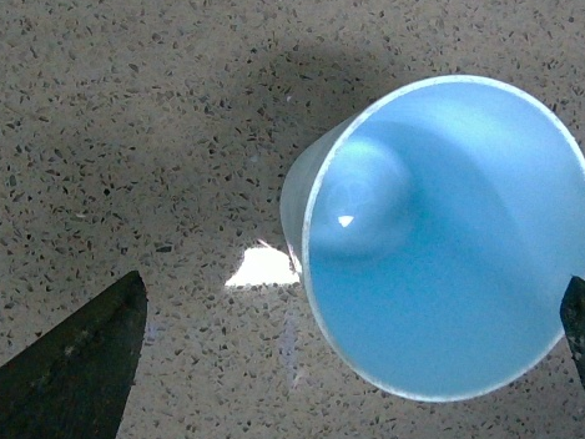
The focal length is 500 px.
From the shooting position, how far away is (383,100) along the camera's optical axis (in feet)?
0.341

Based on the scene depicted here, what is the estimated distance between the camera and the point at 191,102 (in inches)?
6.96

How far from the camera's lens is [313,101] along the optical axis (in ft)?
0.609

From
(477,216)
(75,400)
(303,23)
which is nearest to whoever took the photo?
(75,400)

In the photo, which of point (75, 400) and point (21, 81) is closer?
point (75, 400)

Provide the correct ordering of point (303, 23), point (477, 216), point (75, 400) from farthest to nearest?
point (303, 23) > point (477, 216) > point (75, 400)

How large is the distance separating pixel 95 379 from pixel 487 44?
0.187 metres

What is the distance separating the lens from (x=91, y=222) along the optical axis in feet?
0.574

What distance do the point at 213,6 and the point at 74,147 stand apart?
69 millimetres

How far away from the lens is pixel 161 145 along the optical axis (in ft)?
0.579

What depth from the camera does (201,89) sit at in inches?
6.96

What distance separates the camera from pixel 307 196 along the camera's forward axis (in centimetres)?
10.7

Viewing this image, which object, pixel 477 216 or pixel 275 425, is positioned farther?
pixel 275 425

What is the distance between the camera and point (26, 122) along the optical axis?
16.7 cm

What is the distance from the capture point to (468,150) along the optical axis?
0.149 meters

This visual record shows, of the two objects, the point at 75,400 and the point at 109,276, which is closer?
the point at 75,400

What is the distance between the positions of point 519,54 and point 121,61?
156 mm

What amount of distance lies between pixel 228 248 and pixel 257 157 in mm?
35

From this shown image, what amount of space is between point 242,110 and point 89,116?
53mm

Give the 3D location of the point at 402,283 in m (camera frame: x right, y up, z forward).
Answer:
(0.039, -0.023, 0.176)

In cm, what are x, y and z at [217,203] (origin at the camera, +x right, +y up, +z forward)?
(-2.7, 0.6, 18.3)

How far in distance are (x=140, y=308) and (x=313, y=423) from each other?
126 millimetres

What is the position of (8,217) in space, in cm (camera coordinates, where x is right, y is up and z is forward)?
(-9.6, 0.1, 16.9)
